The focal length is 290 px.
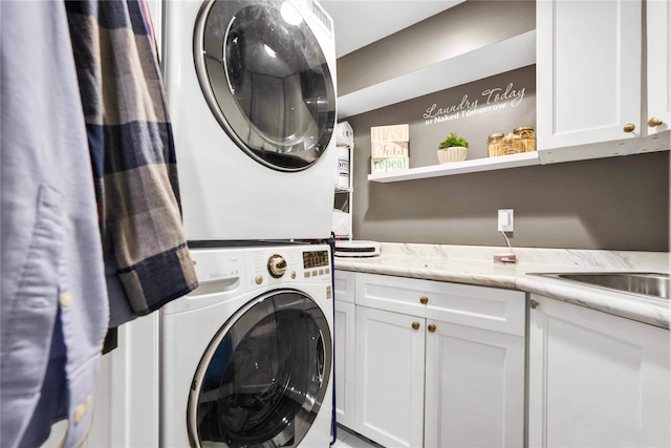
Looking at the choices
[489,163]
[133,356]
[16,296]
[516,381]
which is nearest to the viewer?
[16,296]

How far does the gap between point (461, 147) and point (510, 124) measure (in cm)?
30

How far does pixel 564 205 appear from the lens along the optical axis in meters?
1.49

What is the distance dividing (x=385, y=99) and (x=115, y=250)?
2015 millimetres

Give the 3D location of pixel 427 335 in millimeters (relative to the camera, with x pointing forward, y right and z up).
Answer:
(1206, 387, -469)

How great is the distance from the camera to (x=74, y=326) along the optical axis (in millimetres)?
290

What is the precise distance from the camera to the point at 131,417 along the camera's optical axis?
628 millimetres

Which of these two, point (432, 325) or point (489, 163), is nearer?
point (432, 325)

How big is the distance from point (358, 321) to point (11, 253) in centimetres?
130

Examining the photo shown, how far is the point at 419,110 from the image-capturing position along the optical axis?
6.54 ft

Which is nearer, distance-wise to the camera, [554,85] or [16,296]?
[16,296]

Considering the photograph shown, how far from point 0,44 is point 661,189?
2.02 metres

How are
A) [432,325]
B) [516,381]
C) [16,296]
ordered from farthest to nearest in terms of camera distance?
[432,325], [516,381], [16,296]

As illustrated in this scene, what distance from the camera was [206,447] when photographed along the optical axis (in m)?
0.74

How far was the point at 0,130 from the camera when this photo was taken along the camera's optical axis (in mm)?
254

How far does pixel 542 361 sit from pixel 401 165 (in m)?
1.34

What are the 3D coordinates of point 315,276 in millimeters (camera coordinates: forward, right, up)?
(1031, -74, -189)

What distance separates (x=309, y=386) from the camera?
1.02 meters

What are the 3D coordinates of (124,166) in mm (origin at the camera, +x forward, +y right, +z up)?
(387, -286, 78)

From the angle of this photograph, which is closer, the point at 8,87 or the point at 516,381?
the point at 8,87

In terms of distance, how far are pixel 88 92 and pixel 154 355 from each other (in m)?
0.57

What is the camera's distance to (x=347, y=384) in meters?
1.42

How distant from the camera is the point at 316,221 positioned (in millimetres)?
1081
